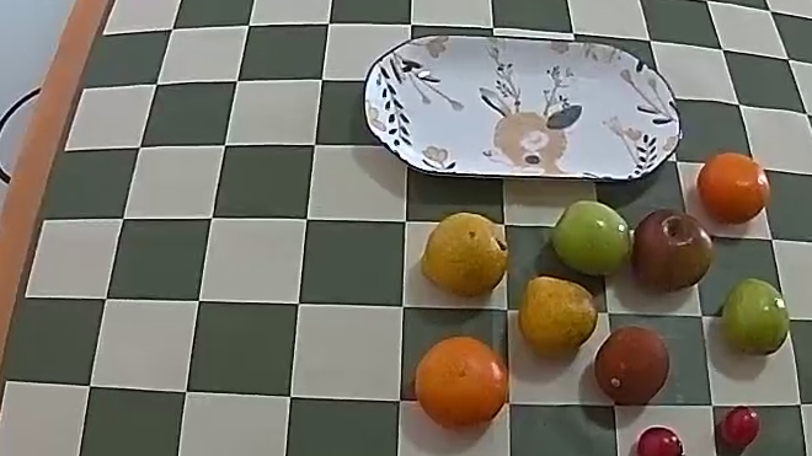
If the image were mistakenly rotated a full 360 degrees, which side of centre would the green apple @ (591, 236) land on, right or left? right
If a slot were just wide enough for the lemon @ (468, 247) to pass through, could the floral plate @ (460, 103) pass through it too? no
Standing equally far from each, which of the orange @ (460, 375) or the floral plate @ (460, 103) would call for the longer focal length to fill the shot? the orange
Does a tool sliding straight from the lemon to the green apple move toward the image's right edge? yes
